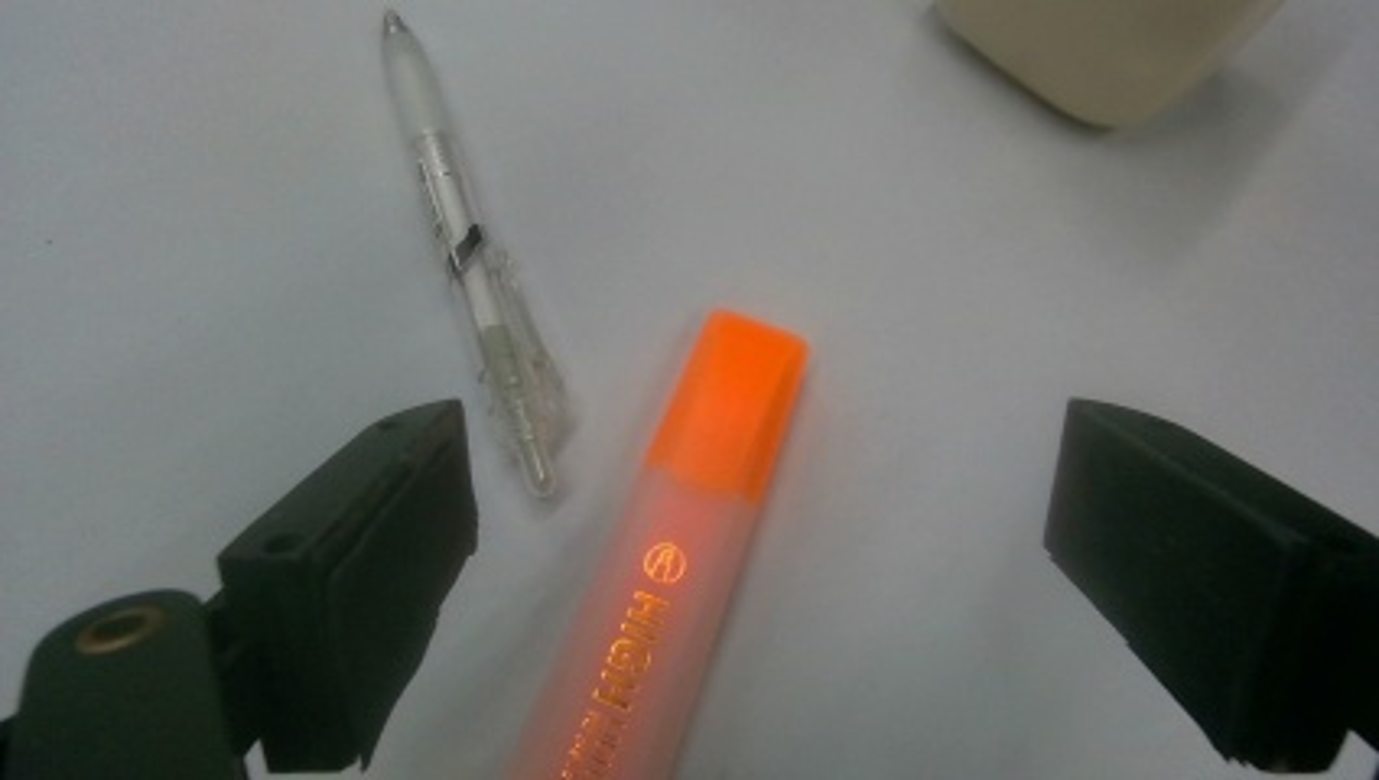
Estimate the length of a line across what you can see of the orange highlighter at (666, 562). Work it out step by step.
True span ≈ 2.5 cm
Edge pixels: (614, 540), (733, 591)
Apparent span = sqrt((733 - 614)^2 + (591 - 540)^2) = 129 px
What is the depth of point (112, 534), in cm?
13.6
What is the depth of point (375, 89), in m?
0.191
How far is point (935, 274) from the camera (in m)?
0.180
